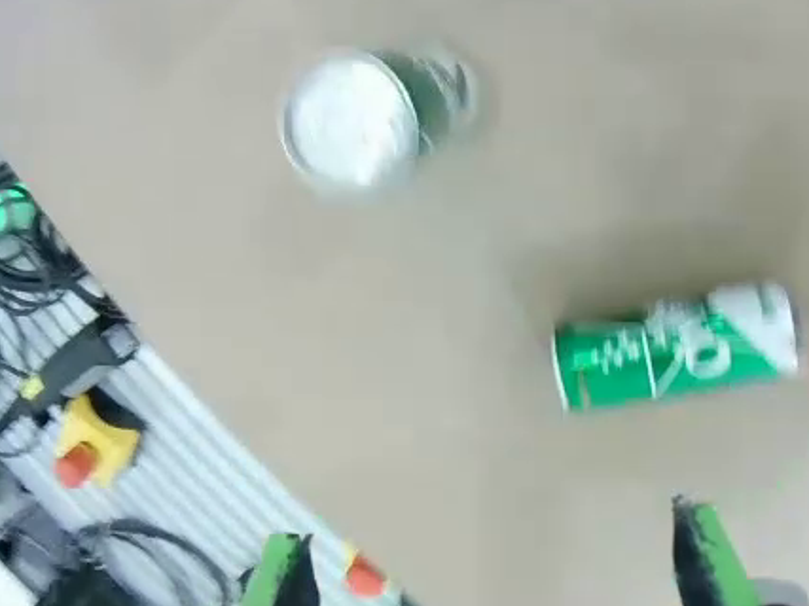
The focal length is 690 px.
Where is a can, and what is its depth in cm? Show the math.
Location: (728, 338)
Edges: (556, 369), (795, 325)
Apparent span = √((795 - 556)² + (369 - 325)²) = 243 px
True span ≈ 12.9 cm
Depth = focal length × true span / apparent span = 690 × 12.9 / 243 = 36.6 cm
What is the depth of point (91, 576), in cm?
62.3
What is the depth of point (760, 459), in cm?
42.1
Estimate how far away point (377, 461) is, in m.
0.466
